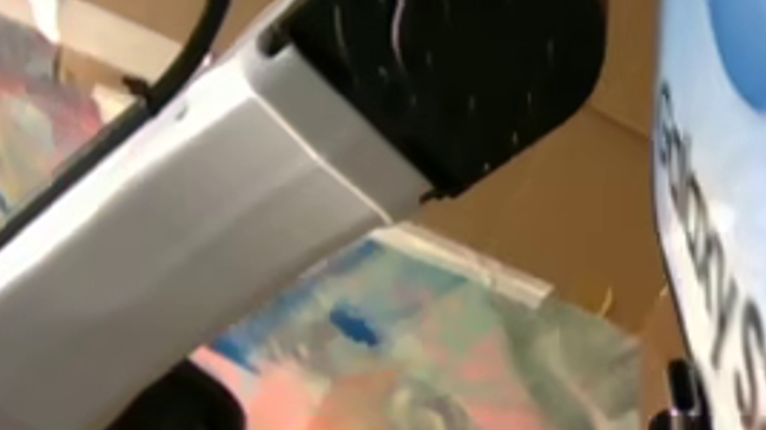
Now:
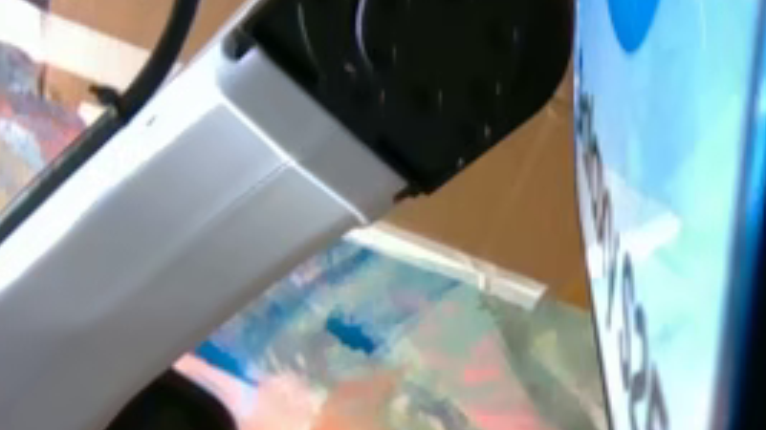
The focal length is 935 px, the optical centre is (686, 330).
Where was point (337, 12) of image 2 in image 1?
[373, 16]
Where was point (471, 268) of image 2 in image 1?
[476, 264]
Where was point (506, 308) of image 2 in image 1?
[511, 306]
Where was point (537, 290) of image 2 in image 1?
[543, 290]
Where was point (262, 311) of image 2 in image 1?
[267, 299]
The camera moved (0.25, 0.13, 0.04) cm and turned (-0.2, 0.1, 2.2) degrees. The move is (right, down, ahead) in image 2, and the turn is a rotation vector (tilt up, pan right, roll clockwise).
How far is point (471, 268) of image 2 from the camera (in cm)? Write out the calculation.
Match in image 1: (476, 264)
Lens distortion: small
With the camera's turn undone = (476, 264) rotated by (0.2, -0.1, -2.2) degrees = (472, 269)
Shift in x = 472 - 471 = 1 px, too small to triangulate
Depth ≈ 99.5 cm
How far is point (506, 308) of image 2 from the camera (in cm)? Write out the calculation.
Match in image 1: (511, 306)
Lens distortion: small
With the camera's turn undone = (511, 306) rotated by (0.2, -0.1, -2.2) degrees = (508, 309)
Shift in x = 508 - 506 = 2 px, too small to triangulate
Depth ≈ 103.6 cm
